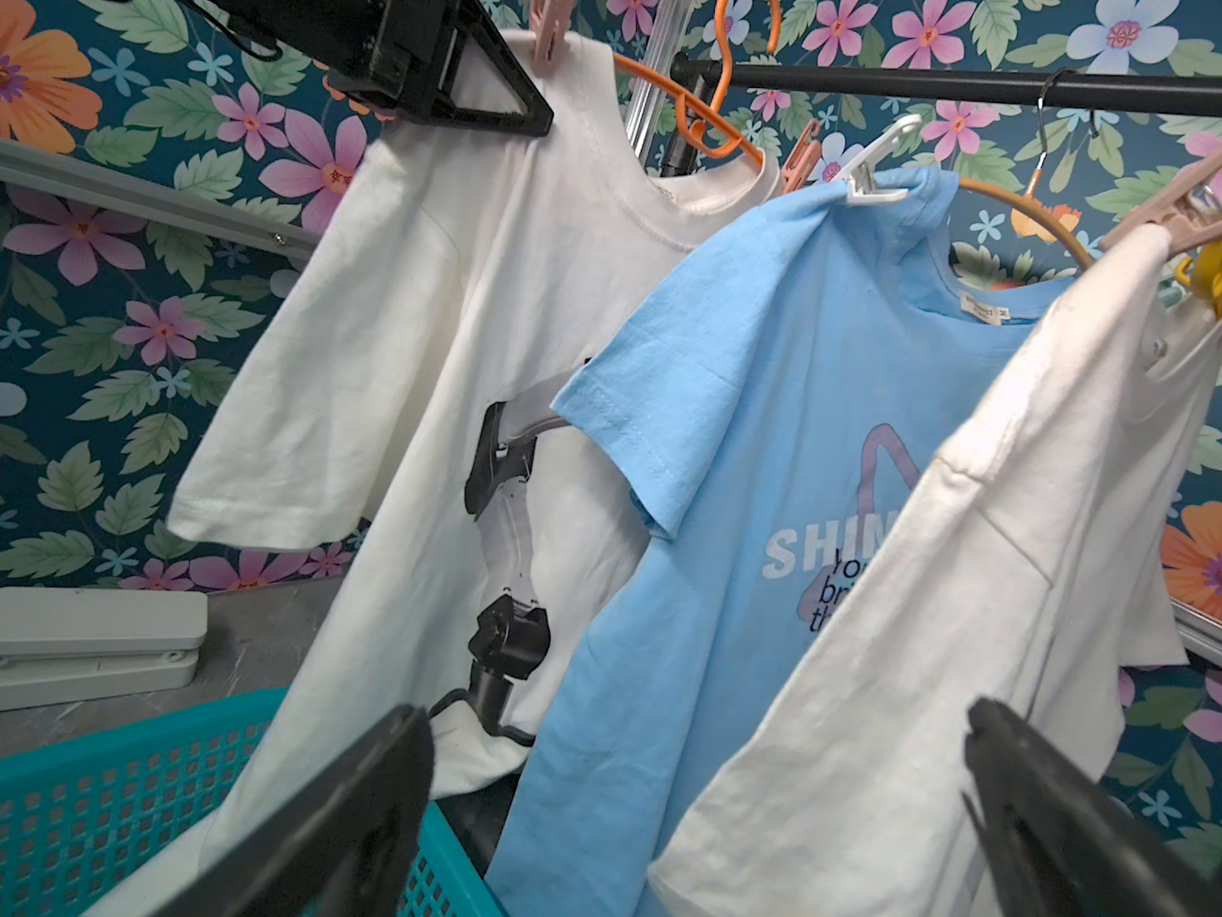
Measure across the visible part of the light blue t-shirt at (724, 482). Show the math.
Real span ≈ 49.1 cm
Edge pixels: (496, 851), (917, 170)
Span in pixels = √((917 − 496)² + (851 − 170)²) = 801 px
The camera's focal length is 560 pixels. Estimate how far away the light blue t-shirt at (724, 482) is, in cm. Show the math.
Distance from the camera = focal length × real span / span in pixels = 560 × 49.1 / 801 = 34.3 cm
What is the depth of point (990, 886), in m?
0.239
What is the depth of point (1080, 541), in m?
0.207
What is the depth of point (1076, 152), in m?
0.526
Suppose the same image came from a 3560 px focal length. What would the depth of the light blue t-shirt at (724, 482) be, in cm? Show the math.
Distance from the camera = focal length × real span / span in pixels = 3560 × 49.1 / 801 = 218.2 cm
